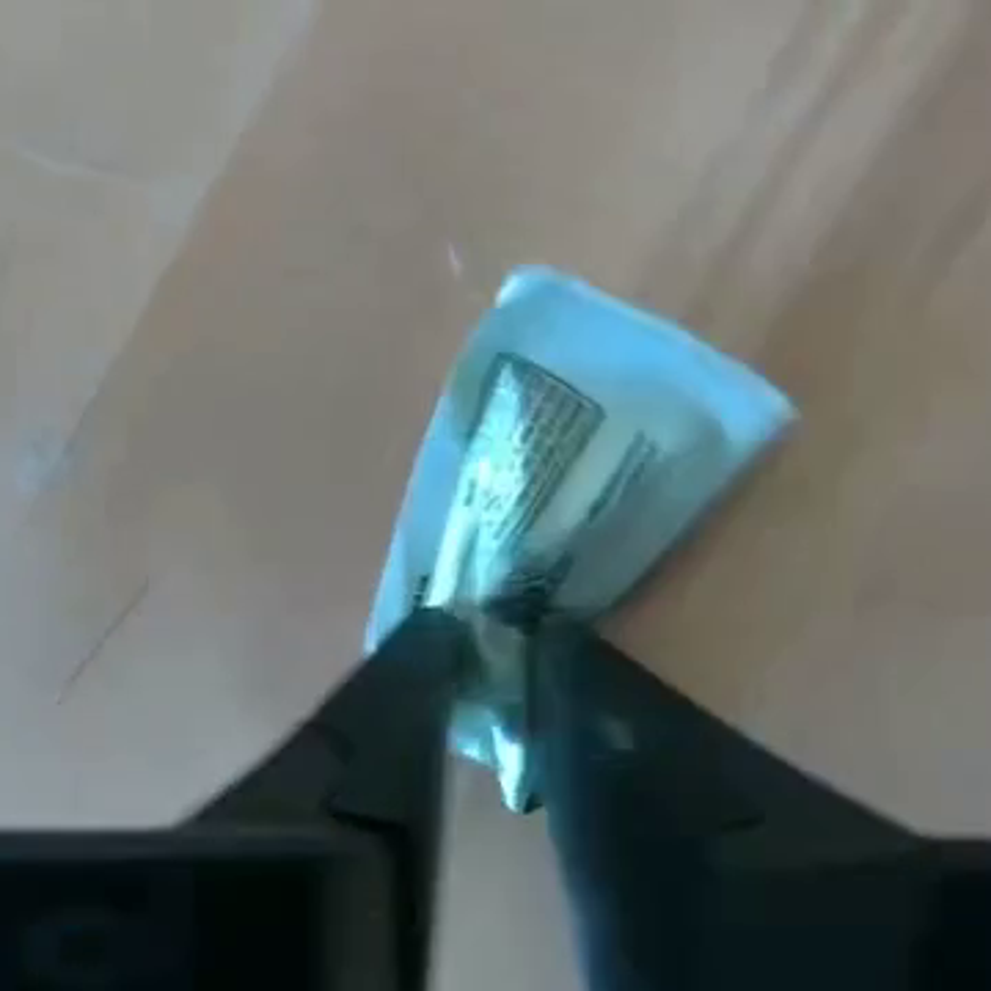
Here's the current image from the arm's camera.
Q: What's the planar correction from the current tool axis to the packet at (x=565, y=472), in inches?
A: Right 0.2 inches, up 1.0 inches.
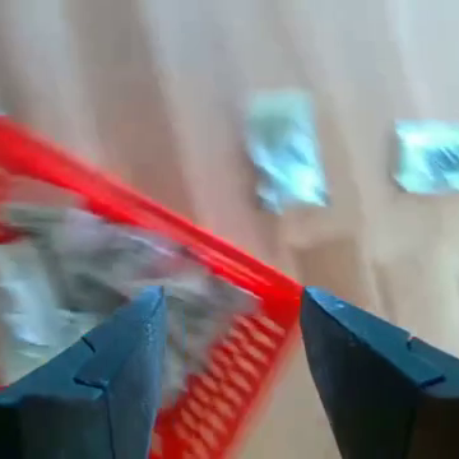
Q: What's the planar correction from the current tool axis to the basket at (x=59, y=320), in inches?
A: Left 2.9 inches, down 1.9 inches.
